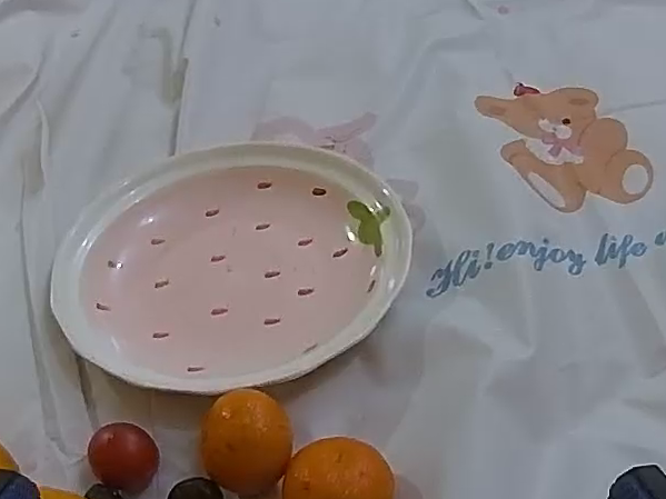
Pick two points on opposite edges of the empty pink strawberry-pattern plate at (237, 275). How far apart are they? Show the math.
Real span ≈ 19.8 cm
Edges: (50, 301), (410, 235)
Span in the image = √((410 - 50)² + (301 - 235)²) = 366 px
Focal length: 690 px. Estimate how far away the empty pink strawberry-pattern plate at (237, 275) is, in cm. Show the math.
Depth = focal length × real span / span in the image = 690 × 19.8 / 366 = 37.3 cm
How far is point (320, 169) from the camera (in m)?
0.425
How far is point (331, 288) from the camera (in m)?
0.374
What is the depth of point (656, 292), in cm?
33.3
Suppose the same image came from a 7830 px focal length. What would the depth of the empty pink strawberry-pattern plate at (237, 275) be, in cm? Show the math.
Depth = focal length × real span / span in the image = 7830 × 19.8 / 366 = 423.6 cm
